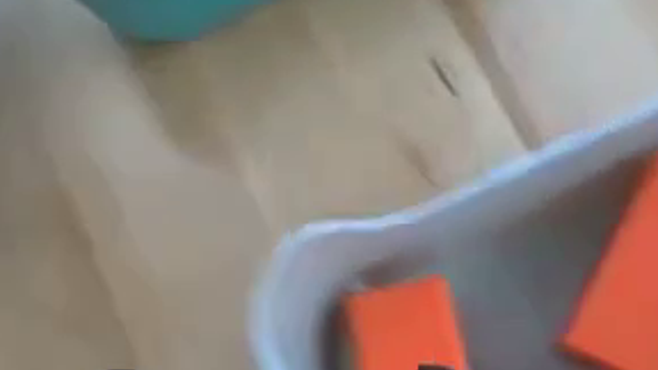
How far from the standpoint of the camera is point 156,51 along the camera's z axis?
289 millimetres

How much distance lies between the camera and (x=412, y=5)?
0.937 feet

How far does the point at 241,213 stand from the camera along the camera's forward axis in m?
0.267

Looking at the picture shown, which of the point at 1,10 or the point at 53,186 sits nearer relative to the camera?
the point at 53,186

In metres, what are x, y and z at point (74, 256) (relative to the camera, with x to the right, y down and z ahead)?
(-0.096, 0.027, 0.268)

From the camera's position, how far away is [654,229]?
0.214m

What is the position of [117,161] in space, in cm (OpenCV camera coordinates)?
(-8.1, -0.9, 27.7)

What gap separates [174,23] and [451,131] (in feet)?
0.340

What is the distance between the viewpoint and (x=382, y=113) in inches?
10.80

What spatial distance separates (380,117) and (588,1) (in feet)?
0.263

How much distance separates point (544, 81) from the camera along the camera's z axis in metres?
0.271

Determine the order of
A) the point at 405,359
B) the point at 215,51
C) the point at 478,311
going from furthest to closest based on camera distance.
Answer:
1. the point at 215,51
2. the point at 478,311
3. the point at 405,359

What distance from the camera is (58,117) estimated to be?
28.5cm

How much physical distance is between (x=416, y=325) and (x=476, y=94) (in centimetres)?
9.6

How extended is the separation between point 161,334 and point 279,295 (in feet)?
0.325

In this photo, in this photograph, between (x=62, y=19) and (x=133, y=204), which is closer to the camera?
(x=133, y=204)

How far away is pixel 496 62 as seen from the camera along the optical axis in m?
0.275
